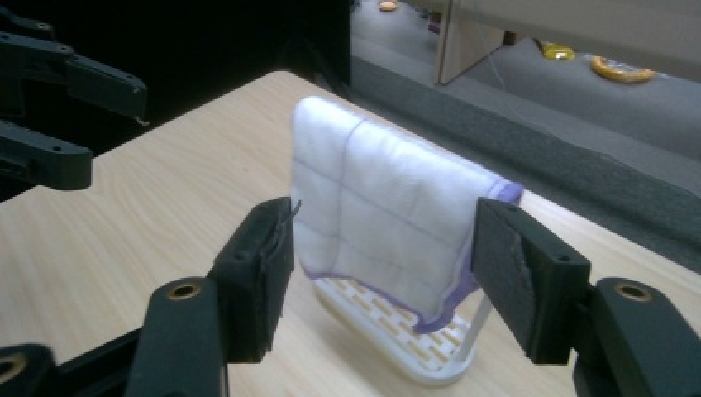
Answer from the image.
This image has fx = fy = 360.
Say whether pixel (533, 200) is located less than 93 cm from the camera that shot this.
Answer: Yes.
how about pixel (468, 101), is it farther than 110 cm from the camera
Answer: Yes.
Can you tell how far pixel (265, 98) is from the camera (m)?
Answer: Estimated at 0.593 m.
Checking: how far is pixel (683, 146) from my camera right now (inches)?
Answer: The camera is 54.2 in from pixel (683, 146).
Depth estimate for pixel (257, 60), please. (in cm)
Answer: About 144.3 cm from the camera.
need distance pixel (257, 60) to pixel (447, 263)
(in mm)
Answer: ~1453 mm
